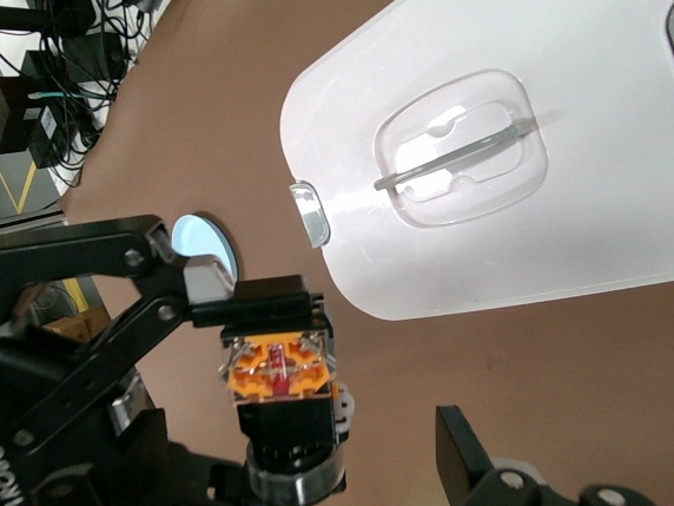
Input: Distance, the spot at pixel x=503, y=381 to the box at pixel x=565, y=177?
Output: 12.6 in
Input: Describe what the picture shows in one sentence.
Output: Seen from above, a brown tabletop holds a white lid with rounded corners and a small pale blue round object, with black robot parts in the lower part of the view and a tangle of wires at the top left.
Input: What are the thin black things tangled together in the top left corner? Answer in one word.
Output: Cables
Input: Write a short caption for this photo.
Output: A black robot arm works over a brown surface beside a large white lid with a clear handle.
